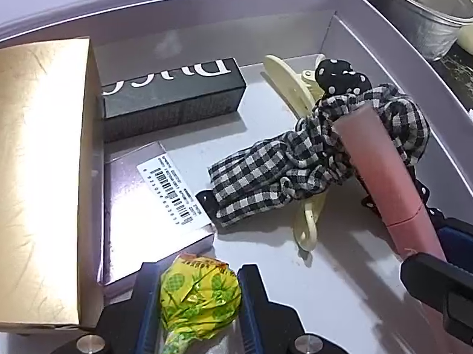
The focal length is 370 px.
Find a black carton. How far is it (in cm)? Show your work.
Position in the image: (172, 98)
Edges: (165, 70), (178, 125)
Apparent size = √((178 - 165)² + (125 - 70)²) = 57 px
True size ≈ 2.7 cm
Distance = focal length × true size / apparent size = 370 × 2.7 / 57 = 17.5 cm
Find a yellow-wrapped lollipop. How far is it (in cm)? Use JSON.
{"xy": [197, 291], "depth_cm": 10.4}
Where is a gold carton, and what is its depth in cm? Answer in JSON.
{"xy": [22, 185], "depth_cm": 10.2}
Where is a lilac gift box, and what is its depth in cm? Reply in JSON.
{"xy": [389, 52], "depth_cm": 16.4}
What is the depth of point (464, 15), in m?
0.202
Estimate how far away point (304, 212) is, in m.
0.144
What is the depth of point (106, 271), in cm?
13.2
